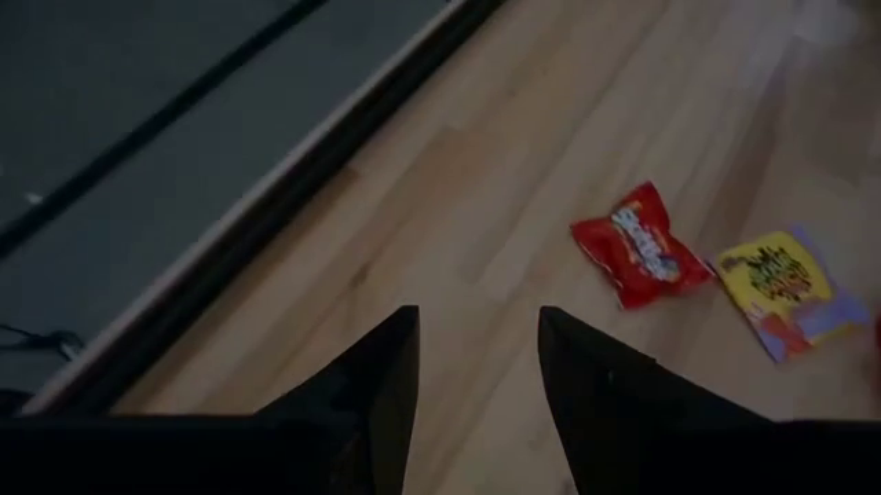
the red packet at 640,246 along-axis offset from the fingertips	19.1 cm
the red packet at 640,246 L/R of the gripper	right
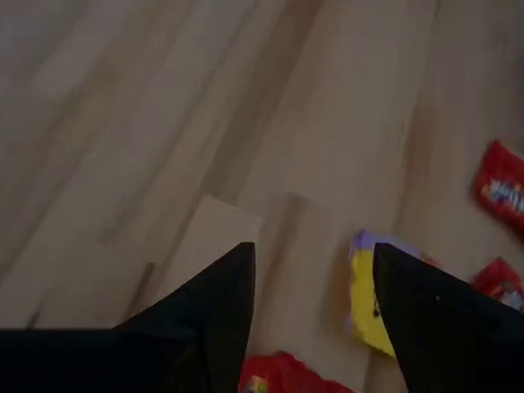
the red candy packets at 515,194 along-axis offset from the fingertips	18.7 cm
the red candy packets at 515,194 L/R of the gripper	right
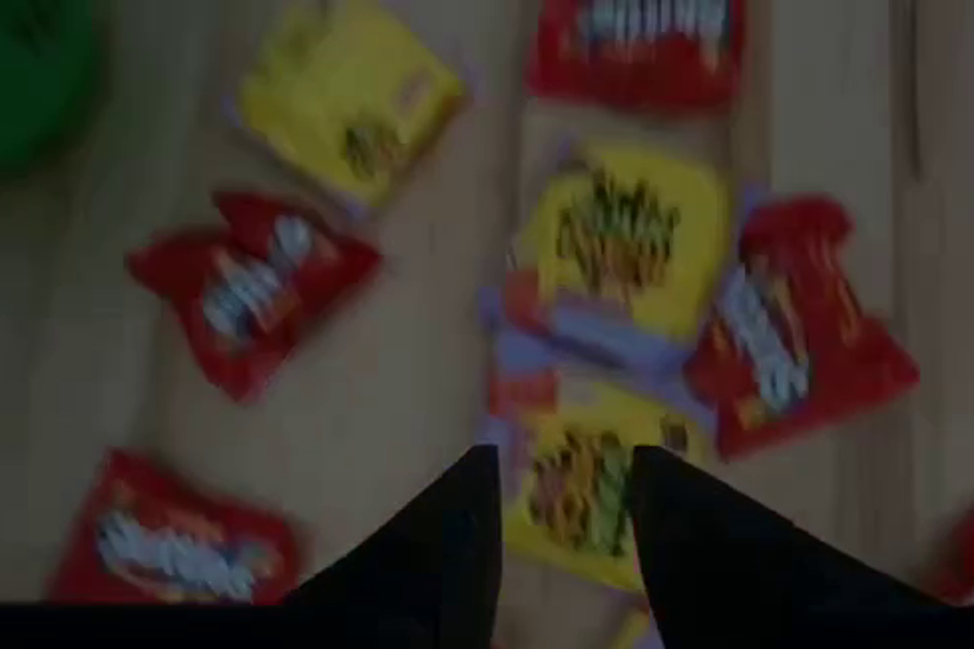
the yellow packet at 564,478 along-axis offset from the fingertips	8.5 cm
